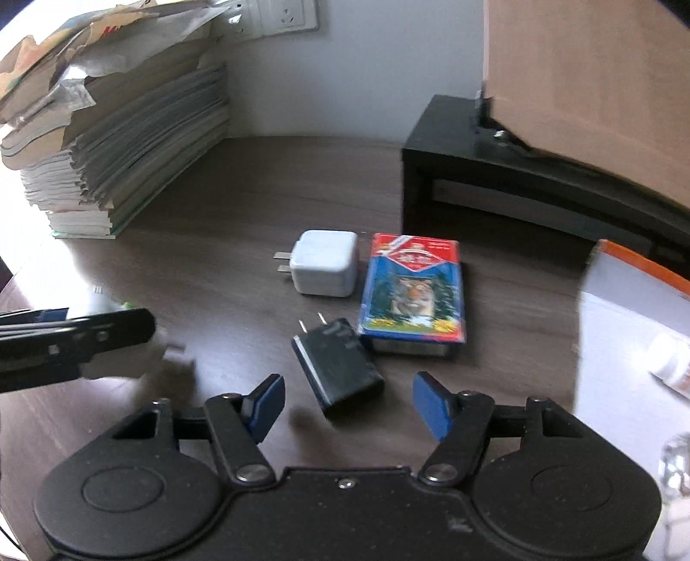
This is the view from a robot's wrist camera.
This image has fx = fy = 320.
Input: If the arms must not cross, with one working from the image's left and the other from its right, which object goes to the left arm, the black monitor riser or the white charger @ <324, 268>?
Output: The white charger
Input: If the gripper is at the image centre, which way, right or left, must it move in the image to get away from the black monitor riser?
Output: Left
